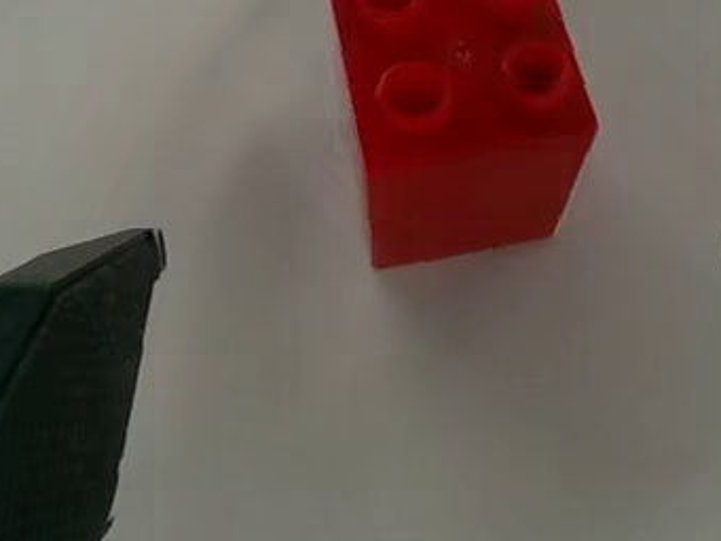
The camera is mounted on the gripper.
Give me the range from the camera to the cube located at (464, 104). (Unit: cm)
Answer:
11.1 cm
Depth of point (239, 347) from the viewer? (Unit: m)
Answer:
0.133 m
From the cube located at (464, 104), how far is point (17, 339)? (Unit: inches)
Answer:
2.5 in
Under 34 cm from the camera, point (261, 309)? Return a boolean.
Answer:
true
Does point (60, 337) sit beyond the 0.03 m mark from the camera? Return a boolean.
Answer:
true
